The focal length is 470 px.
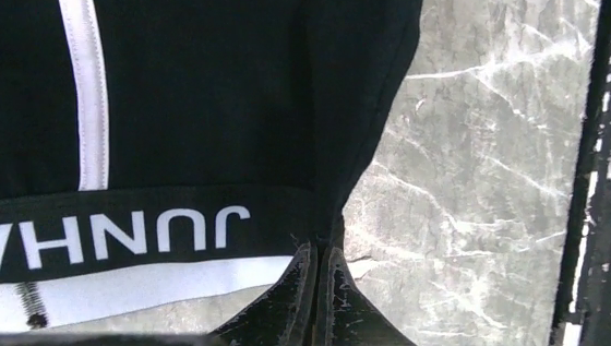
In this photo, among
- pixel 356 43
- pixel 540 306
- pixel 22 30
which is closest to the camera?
pixel 22 30

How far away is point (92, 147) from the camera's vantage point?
164 millimetres

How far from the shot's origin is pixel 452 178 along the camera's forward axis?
20.7 cm

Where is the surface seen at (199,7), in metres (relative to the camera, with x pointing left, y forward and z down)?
(0.035, 0.166, -0.056)

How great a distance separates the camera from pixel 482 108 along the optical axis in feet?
0.674

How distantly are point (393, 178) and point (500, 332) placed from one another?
4.10 inches

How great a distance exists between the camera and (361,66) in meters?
0.177

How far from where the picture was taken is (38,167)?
0.528 ft

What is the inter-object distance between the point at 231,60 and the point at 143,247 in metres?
0.074

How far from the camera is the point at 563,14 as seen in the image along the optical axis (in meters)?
0.208

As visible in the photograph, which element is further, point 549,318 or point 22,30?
point 549,318

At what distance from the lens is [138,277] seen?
0.180 m

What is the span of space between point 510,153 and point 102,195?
17.2cm

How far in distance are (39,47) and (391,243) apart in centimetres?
14.8

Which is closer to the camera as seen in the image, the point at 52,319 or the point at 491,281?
the point at 52,319

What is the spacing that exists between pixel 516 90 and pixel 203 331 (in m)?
0.171

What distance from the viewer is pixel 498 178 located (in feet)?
0.700

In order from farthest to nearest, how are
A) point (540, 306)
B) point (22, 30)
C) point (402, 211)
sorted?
point (540, 306), point (402, 211), point (22, 30)

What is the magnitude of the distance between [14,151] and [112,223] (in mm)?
37

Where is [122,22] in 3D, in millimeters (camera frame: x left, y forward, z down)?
(59, 160, -48)

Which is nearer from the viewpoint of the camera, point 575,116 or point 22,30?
point 22,30

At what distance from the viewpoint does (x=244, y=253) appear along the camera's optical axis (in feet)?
0.609

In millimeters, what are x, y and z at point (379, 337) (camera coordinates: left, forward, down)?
(-12, 77, 28)
